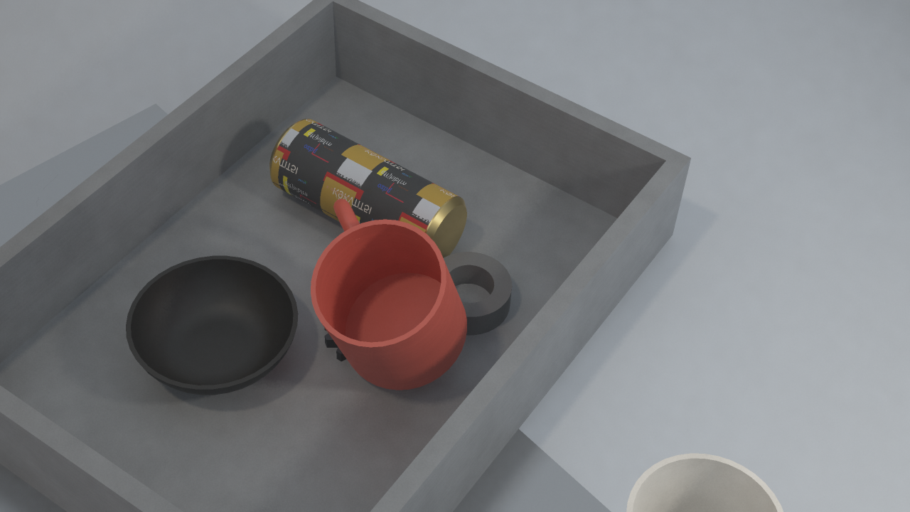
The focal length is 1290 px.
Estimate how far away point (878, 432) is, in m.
0.80
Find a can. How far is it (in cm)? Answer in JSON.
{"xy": [363, 182], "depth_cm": 85.2}
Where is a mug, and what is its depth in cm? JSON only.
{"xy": [389, 301], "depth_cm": 81.8}
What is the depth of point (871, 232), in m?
0.92
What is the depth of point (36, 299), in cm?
80.9
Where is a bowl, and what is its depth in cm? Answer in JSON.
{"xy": [212, 324], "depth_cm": 82.8}
